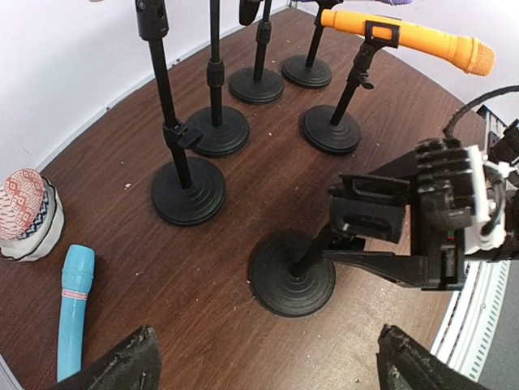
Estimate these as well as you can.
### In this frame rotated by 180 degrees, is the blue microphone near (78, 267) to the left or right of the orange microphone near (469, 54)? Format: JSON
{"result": "right"}

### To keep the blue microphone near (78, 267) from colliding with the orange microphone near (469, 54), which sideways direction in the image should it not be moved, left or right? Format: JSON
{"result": "right"}

